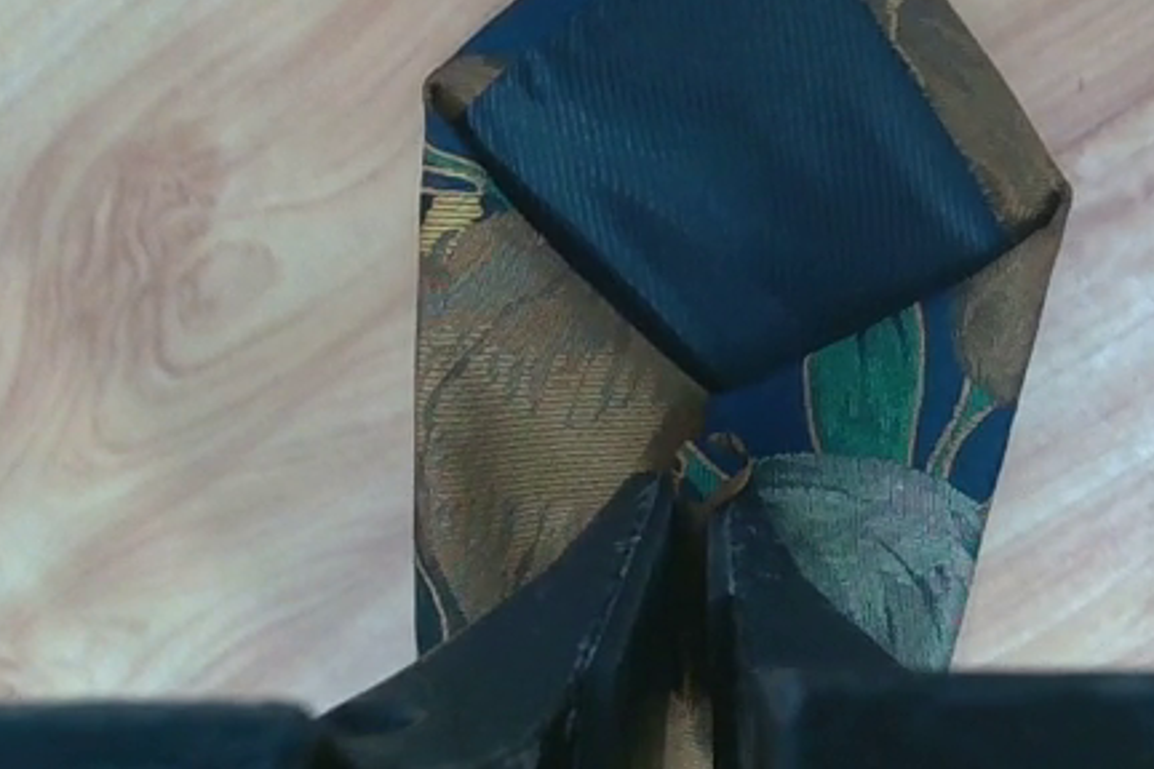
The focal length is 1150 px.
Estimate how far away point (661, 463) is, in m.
0.147
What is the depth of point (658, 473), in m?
0.141
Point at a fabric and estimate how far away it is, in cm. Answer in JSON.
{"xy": [743, 196], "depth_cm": 13.7}
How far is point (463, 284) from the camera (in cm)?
14.7
